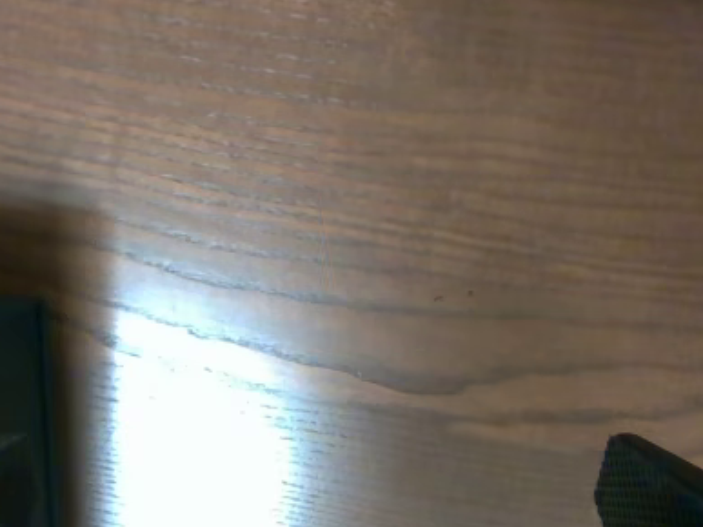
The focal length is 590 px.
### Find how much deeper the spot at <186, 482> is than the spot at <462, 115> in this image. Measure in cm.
3.9 cm

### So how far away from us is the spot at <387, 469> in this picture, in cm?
28.2 cm

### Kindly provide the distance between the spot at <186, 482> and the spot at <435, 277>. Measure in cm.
15.8 cm

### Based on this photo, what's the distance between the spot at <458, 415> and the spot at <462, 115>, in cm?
13.4 cm

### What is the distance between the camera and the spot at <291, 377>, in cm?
27.2 cm

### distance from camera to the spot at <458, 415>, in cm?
27.6 cm

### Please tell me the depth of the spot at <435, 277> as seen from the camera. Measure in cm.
26.1 cm

